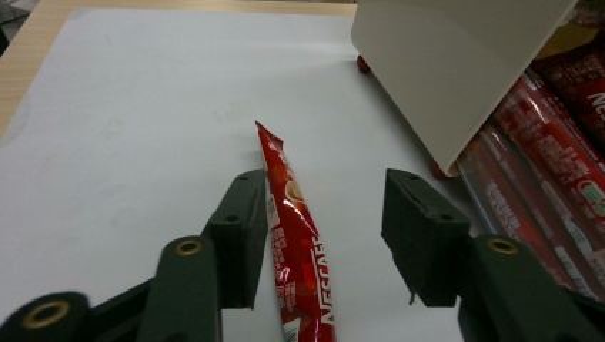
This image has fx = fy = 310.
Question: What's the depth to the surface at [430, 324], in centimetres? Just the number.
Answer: 14

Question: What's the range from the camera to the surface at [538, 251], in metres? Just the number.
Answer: 0.13

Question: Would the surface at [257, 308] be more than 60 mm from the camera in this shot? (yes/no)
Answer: yes

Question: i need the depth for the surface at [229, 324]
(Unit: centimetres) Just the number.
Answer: 13

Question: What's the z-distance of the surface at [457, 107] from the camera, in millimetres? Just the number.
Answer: 159

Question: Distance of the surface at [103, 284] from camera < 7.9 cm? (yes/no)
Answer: no

